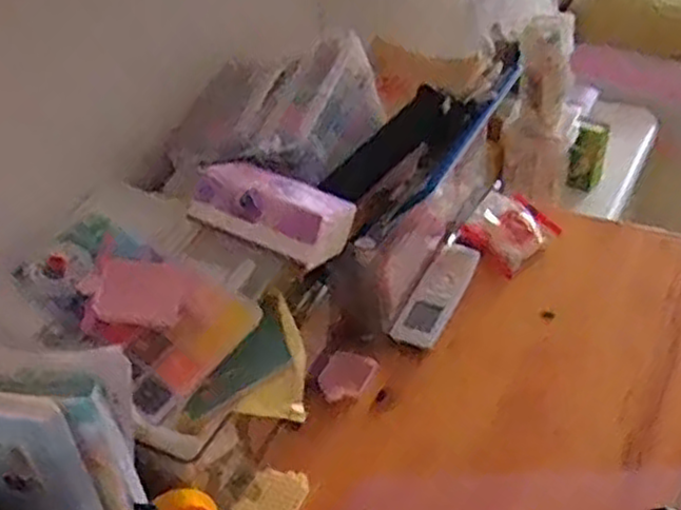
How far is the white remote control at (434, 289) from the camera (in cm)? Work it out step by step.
Edge pixels: (466, 246), (405, 345)
Physical span across the view ≈ 13.3 cm
Apparent span = sqrt((466 - 405)^2 + (345 - 246)^2) = 116 px
Focal length ≈ 770 px
Depth = focal length * physical span / apparent span = 770 * 13.3 / 116 = 88.3 cm
